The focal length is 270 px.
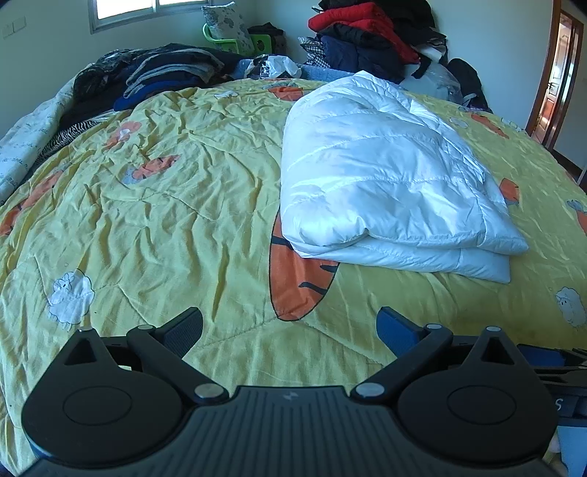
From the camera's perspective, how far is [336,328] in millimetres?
206

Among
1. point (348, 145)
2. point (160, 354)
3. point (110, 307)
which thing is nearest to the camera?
point (160, 354)

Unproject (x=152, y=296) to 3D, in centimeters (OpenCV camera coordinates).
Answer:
(-12.2, 4.5, 21.7)

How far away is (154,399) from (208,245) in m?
0.215

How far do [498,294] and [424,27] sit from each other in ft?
6.006

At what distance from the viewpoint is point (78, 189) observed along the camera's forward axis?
12.07 inches

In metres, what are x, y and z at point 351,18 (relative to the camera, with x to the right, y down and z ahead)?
(0.343, -1.292, 1.143)

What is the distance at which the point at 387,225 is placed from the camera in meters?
0.196

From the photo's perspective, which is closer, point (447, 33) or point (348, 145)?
point (348, 145)

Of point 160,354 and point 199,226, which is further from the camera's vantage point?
point 199,226

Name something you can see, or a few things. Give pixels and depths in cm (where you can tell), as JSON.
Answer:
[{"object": "yellow bedspread", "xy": [165, 219], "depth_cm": 28.1}, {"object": "white quilted puffer jacket", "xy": [385, 183], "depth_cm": 21.5}, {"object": "door", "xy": [553, 80]}, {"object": "green chair", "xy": [230, 41], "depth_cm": 154.9}]

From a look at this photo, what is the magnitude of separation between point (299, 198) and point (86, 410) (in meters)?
0.213

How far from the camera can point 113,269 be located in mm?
232

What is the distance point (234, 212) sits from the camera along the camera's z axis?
29.2 cm

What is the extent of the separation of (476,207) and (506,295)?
0.353 ft

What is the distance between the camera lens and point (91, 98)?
62.3cm

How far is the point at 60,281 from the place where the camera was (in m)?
0.215

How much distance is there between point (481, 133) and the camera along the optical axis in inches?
20.45
